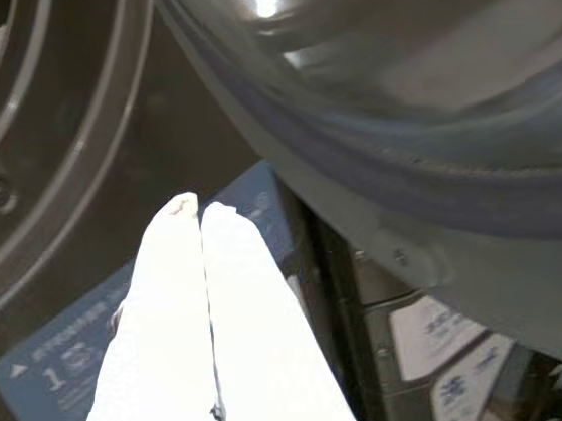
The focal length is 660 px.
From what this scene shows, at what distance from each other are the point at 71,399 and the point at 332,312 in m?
0.355

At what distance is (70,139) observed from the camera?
17.63 inches

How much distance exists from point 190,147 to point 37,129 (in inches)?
4.61

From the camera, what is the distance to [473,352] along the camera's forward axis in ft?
2.722

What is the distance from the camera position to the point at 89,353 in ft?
1.491

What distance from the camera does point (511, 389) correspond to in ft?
3.025

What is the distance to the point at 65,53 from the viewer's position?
438mm

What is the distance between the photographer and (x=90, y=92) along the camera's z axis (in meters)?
0.452

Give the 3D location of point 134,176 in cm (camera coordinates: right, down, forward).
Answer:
(-10.4, -2.5, 46.4)

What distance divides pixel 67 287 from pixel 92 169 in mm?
84

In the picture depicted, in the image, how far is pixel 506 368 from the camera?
2.938ft

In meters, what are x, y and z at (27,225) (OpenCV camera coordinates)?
(-0.172, 0.009, 0.430)

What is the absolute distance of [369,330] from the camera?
73.9 centimetres

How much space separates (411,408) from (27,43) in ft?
1.975

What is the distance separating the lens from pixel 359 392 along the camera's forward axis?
770 millimetres

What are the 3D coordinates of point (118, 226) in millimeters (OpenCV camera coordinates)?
(-115, 11, 459)
